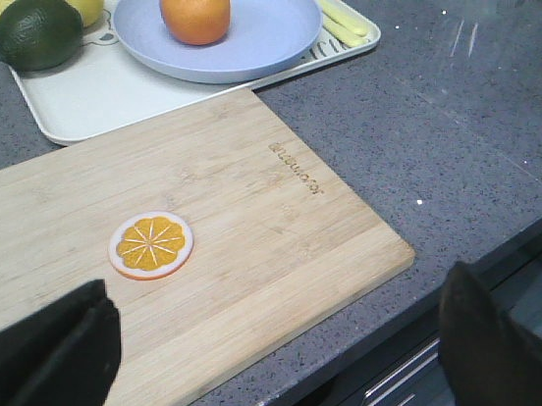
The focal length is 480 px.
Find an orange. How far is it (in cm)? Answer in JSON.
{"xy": [196, 22], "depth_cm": 49.1}
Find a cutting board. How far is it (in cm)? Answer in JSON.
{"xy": [290, 245], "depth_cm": 34.9}
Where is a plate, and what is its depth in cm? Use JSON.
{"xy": [270, 33], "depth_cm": 55.9}
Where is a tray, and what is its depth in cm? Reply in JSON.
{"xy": [85, 98], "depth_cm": 46.8}
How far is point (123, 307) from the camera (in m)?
0.31
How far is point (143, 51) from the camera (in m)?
0.52
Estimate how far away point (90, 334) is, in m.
0.09
